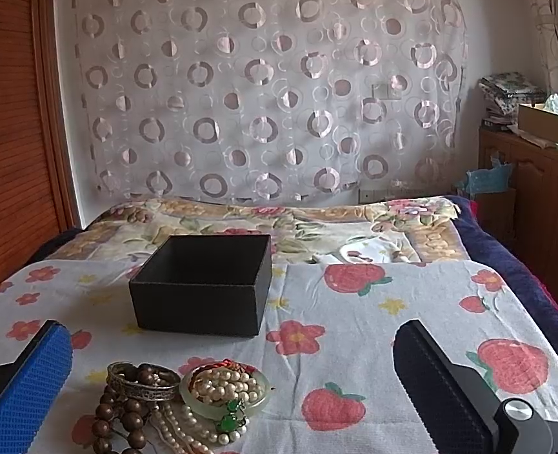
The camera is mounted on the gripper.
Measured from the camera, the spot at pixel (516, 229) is 174.6 cm away.
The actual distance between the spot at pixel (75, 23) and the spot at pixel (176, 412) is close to 244.7 cm.
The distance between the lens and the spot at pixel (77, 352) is 34.6 cm.
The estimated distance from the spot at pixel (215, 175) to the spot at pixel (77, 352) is 197.5 cm.
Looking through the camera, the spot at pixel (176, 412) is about 27.8 cm away.
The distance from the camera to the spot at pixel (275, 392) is 30.4 cm.
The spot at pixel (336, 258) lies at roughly 114.3 cm from the camera.
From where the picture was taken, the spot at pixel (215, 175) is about 226.8 cm away.
